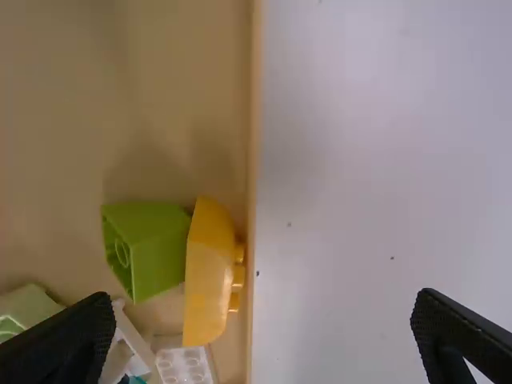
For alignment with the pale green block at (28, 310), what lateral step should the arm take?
I'd say 11.2 cm left.
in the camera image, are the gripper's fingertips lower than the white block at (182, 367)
No.
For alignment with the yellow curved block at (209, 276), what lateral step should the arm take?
I'd say 2.2 cm left.
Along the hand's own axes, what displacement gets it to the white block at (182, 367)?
The gripper should go 5.0 cm left, 10.8 cm down and 5.5 cm forward.
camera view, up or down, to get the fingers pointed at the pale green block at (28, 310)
Down in the wrist-cam view.
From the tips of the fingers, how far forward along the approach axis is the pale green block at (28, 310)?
That'd be 3.8 cm.
